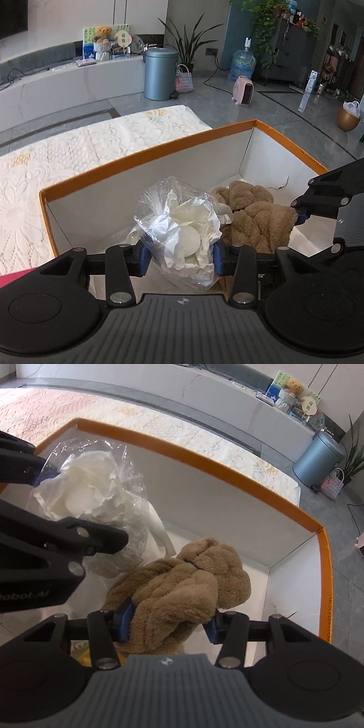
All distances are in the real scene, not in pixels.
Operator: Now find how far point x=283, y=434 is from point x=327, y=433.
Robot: 33.6cm.
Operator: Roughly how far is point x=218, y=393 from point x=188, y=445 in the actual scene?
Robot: 120.0cm.
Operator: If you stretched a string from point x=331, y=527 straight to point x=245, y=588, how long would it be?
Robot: 141.1cm.
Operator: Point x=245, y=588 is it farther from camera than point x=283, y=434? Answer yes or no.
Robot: No.
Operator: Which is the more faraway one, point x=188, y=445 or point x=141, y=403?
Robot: Point x=141, y=403.
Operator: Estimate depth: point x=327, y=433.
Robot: 103.6cm.
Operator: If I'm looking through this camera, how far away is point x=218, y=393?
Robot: 116.8cm.
